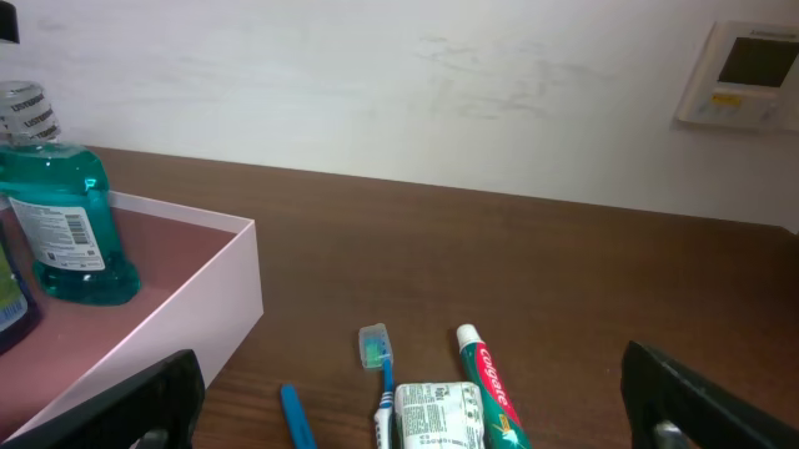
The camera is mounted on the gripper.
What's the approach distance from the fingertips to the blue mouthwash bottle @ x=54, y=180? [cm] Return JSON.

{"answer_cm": 19.0}

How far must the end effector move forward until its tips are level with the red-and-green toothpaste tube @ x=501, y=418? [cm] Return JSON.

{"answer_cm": 11.2}

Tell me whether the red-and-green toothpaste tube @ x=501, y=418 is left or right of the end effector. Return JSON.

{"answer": "right"}

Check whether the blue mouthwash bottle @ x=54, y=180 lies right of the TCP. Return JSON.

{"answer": false}

